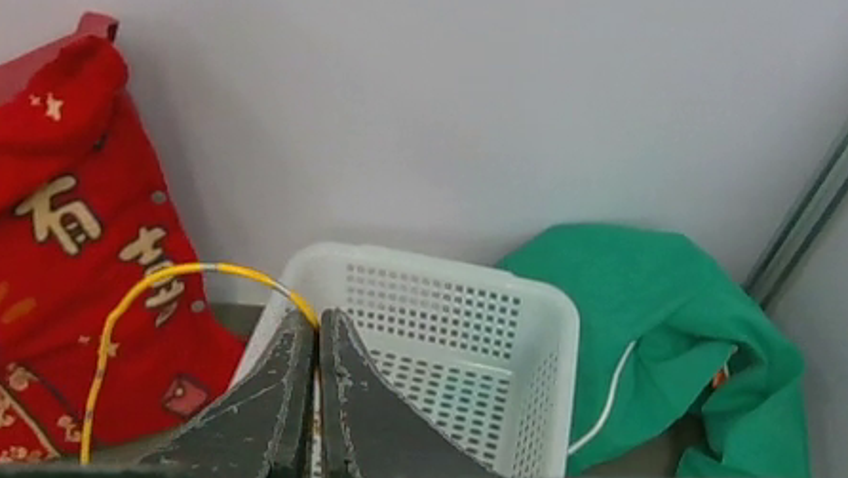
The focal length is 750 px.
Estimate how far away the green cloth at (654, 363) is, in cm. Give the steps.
Actual size ~ 19.0 cm
Endpoints: (651, 440), (661, 231)
Apparent size = sqrt((661 - 651)**2 + (440 - 231)**2) = 209 px
Depth = focal length * actual size / apparent size = 750 * 19.0 / 209 = 68.2 cm
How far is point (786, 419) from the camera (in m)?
0.632
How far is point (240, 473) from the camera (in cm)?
7.4
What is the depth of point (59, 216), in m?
0.608
